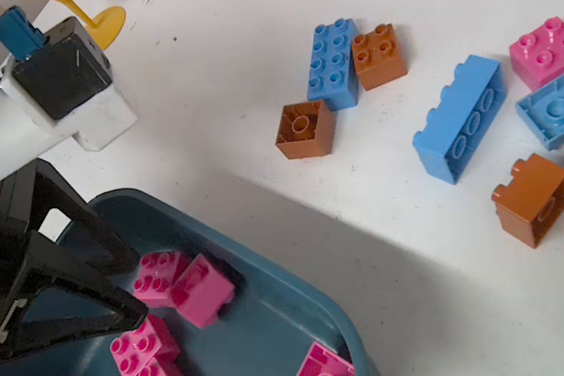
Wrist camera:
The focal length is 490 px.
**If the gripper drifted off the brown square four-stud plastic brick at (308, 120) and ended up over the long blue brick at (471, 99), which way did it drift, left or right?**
right

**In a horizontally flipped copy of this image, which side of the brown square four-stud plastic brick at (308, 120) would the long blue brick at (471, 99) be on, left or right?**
left

